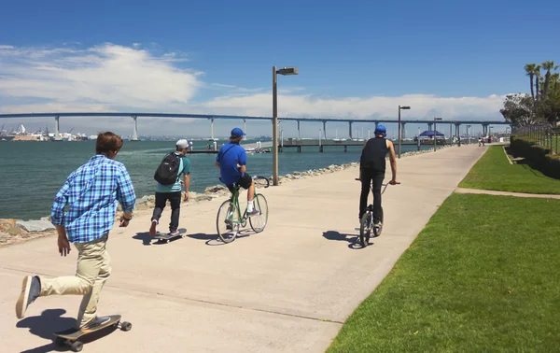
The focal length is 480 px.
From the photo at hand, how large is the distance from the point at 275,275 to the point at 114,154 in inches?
99.0

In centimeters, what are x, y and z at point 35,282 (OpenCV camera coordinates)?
(-178, 77, 347)

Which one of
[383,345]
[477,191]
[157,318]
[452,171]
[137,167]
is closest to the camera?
[383,345]

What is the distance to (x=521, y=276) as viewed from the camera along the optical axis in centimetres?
510

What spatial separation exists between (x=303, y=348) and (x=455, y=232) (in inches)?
183

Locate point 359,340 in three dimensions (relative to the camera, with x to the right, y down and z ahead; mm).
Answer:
(621, 1276, 3715)

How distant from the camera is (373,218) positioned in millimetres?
7578

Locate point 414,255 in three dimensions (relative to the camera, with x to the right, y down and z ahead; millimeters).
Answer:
(1796, 1050, 6352)

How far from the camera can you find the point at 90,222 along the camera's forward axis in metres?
3.71

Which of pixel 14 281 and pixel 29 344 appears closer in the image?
pixel 29 344

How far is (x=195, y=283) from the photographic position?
5.31 meters

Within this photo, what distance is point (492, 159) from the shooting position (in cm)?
3228

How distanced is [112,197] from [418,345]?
2.64 metres

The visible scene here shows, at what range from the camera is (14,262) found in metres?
6.04

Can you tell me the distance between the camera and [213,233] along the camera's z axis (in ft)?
26.2

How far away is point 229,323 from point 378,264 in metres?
2.60

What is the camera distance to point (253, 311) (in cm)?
449

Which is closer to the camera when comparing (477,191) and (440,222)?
(440,222)

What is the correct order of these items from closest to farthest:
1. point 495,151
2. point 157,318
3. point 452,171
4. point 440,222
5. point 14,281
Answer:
point 157,318 < point 14,281 < point 440,222 < point 452,171 < point 495,151

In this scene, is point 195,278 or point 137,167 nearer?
point 195,278

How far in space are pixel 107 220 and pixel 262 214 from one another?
462 centimetres

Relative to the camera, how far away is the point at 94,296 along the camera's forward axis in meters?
3.87

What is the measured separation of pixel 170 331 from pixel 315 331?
48.3 inches
